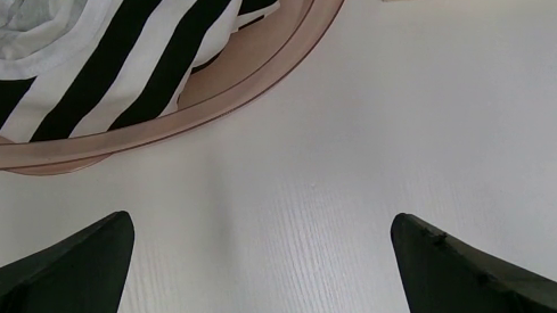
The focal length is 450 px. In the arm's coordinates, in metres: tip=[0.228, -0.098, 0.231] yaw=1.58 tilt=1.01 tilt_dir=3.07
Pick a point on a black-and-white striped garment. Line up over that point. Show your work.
Black-and-white striped garment: at (73, 6)
Spot straight below the gripper: (234, 226)
Gap right in the image ≈ -0.102 m
Gap up in the image ≈ 0.126 m
Image right, in the arm's axes = (cos(yaw), sin(yaw)) = (cos(1.58), sin(1.58)) = (-0.009, 1.000)
Image up, in the arm's axes = (-sin(yaw), cos(yaw)) = (-1.000, -0.009)
Move = gap right * image right + gap up * image up = -0.102 * (-0.009, 1.000) + 0.126 * (-1.000, -0.009) = (-0.125, -0.103) m
Target = tip + move = (0.228, -0.098) + (-0.125, -0.103) = (0.103, -0.201) m
Distance to move = sqrt((-0.125)^2 + (-0.103)^2) = 0.162 m
Already lined up (within 0.02 m)? 0.162 >= 0.02, so no
